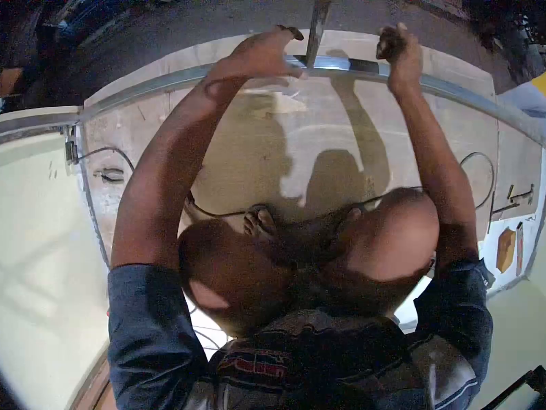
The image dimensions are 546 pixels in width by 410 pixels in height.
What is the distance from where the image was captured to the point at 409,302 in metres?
0.274

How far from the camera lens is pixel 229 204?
1.980 ft

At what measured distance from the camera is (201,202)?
0.610 meters

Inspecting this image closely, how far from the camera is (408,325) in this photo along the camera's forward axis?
0.220m

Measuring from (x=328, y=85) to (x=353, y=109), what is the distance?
0.097m

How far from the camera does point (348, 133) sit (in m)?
0.537

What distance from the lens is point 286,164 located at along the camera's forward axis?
1.900 feet

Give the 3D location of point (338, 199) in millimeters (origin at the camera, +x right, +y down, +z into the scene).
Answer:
(192, -16, 595)

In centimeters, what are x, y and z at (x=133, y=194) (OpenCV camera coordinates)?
(-14.5, -1.1, 18.3)

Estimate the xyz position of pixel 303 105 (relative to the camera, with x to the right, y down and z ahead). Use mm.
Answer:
(81, -272, 524)

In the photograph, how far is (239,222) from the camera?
24.17 inches

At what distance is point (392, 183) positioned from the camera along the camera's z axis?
0.566 m

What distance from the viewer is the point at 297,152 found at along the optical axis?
1.871 ft
